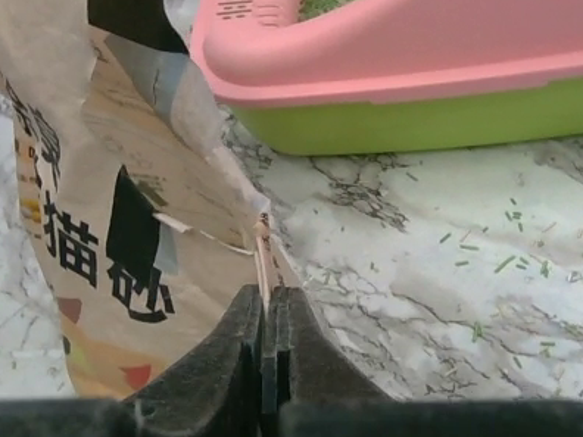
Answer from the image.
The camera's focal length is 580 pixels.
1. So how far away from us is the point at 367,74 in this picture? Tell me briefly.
Depth: 0.341 metres.
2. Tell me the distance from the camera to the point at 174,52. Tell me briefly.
Depth: 0.140 metres.
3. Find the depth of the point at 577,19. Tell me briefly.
Estimated at 0.303 metres.
